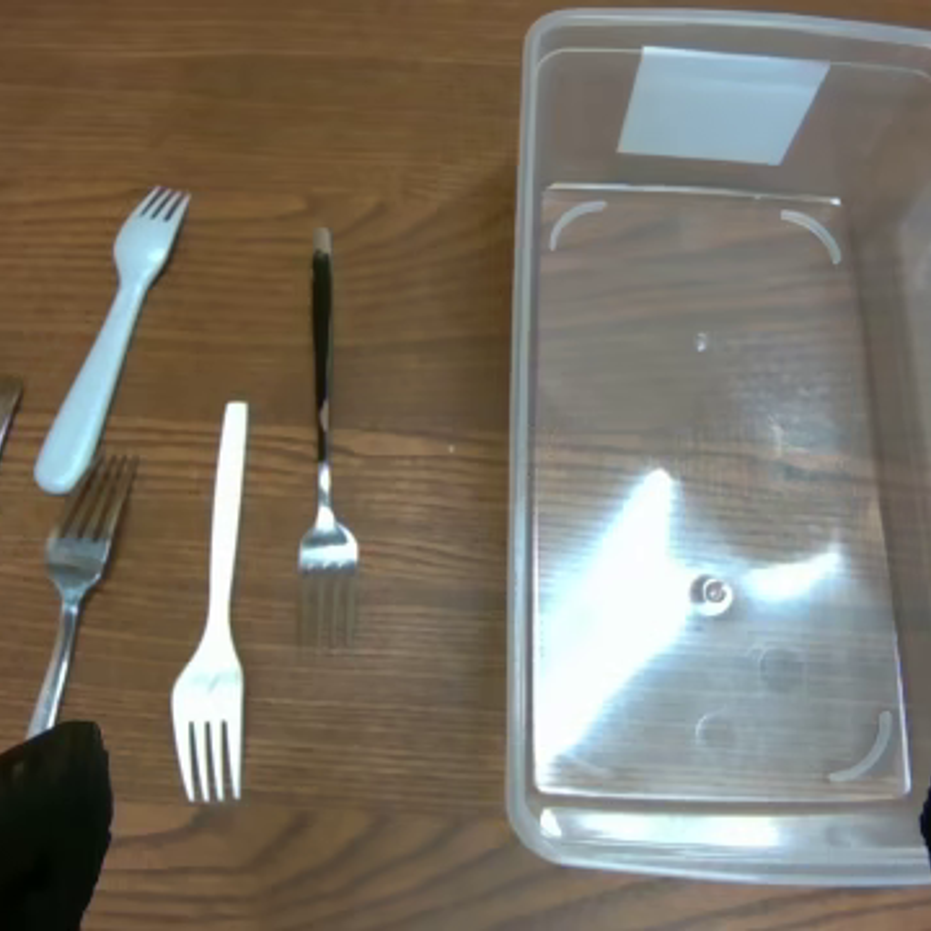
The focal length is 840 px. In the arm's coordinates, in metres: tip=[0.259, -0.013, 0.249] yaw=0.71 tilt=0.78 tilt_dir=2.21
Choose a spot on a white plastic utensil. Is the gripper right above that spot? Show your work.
White plastic utensil: at (148, 231)
Where the gripper would land: (477, 754)
Offset right in the image ≈ -0.162 m
Offset up in the image ≈ 0.234 m
Image right, in the arm's axes = (cos(yaw), sin(yaw)) = (cos(0.71), sin(0.71)) = (0.758, 0.652)
Image up, in the arm's axes = (-sin(yaw), cos(yaw)) = (-0.652, 0.758)
Move = offset right × image right + offset up × image up = -0.162 × (0.758, 0.652) + 0.234 × (-0.652, 0.758) = (-0.275, 0.072) m
Target = tip + move = (0.259, -0.013) + (-0.275, 0.072) = (-0.016, 0.059) m
Length of the move = √((-0.275)² + 0.072²) = 0.284 m
Lined up (within 0.02 m)? 0.284 ≥ 0.02, so no
